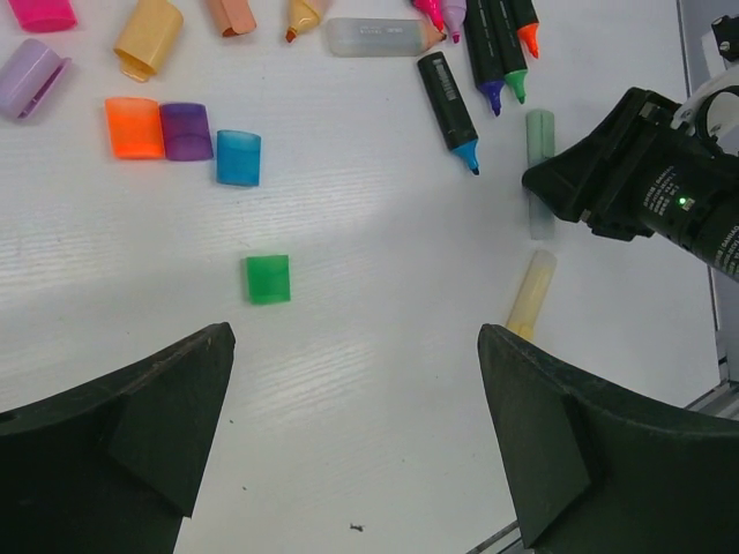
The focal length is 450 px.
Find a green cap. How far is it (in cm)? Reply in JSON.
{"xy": [268, 271], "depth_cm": 28.2}
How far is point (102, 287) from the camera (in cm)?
24.9
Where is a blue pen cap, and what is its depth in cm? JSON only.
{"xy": [239, 149], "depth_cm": 27.2}
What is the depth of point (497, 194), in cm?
39.0
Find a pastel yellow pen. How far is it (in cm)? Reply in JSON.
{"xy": [543, 266], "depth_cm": 40.7}
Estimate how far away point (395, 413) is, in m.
0.341
